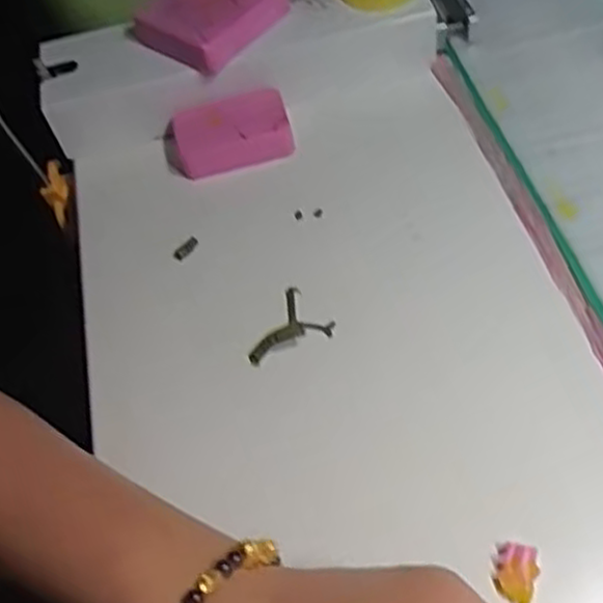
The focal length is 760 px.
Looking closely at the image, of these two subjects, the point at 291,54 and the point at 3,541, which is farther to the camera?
the point at 291,54

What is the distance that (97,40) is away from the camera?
509 millimetres

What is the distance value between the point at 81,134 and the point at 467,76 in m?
0.254

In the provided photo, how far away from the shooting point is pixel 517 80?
47.8 centimetres

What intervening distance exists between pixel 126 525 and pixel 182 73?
1.014 ft

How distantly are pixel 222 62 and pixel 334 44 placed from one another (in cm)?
7.3

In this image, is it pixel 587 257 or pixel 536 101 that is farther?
pixel 536 101

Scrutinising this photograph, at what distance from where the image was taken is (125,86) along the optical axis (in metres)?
0.479

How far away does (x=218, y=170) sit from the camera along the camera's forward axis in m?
0.486

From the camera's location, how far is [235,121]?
0.479 meters

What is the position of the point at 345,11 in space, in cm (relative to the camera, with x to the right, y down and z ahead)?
(2.8, -18.6, 48.9)

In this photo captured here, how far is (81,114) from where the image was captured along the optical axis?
48.9cm

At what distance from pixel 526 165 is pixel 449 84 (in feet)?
0.320

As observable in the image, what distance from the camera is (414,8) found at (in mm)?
489

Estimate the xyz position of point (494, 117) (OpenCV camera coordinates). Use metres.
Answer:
(0.117, -0.111, 0.458)

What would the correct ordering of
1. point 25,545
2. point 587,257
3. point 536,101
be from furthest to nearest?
point 536,101, point 587,257, point 25,545

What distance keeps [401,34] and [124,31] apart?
186mm

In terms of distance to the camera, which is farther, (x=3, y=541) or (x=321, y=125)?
(x=321, y=125)

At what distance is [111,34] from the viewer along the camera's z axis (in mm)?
514

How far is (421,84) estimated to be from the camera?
1.655 feet

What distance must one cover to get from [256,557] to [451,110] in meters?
0.353

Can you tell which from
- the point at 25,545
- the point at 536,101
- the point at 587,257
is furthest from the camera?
the point at 536,101

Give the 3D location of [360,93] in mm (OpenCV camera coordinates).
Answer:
(39, -136, 497)
